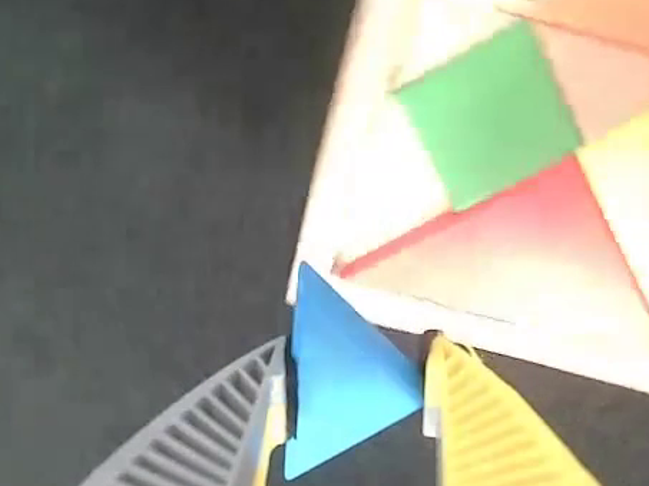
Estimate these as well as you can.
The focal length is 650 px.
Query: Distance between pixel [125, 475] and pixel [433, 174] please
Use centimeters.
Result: 10.4 cm
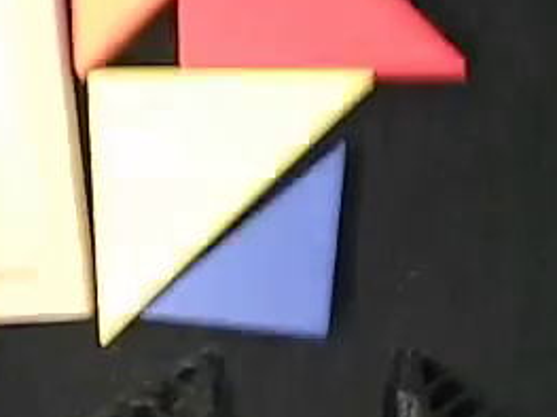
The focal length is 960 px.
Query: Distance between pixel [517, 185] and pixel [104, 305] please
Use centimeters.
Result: 11.0 cm
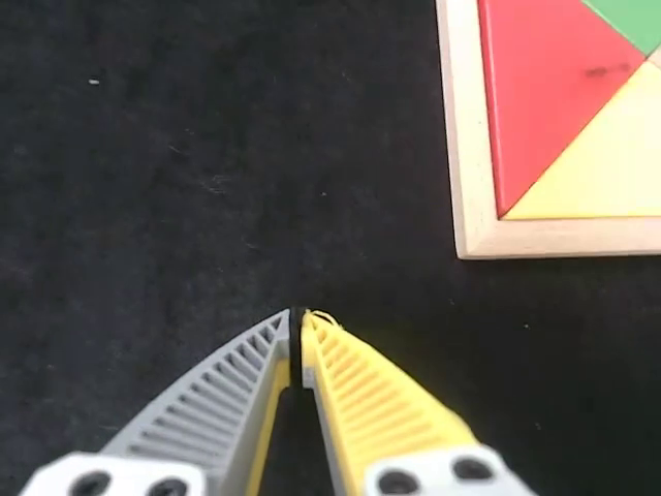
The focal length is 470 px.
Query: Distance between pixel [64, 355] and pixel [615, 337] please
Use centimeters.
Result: 16.2 cm
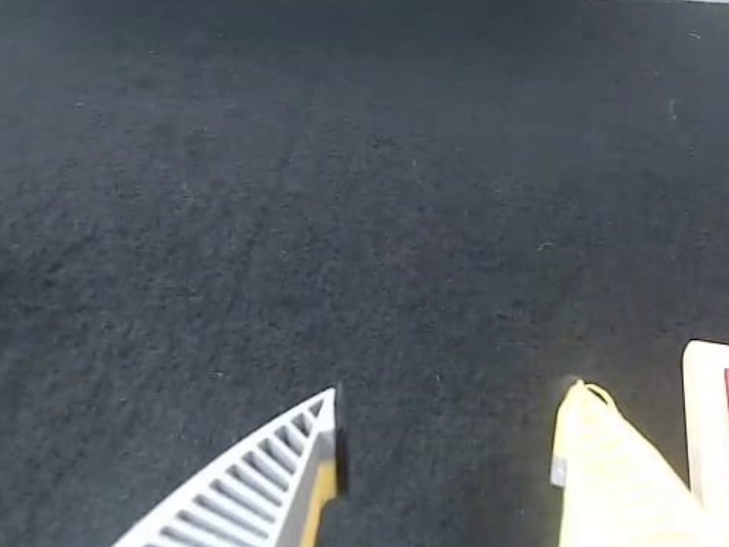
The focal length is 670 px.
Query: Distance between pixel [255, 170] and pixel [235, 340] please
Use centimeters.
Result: 8.9 cm
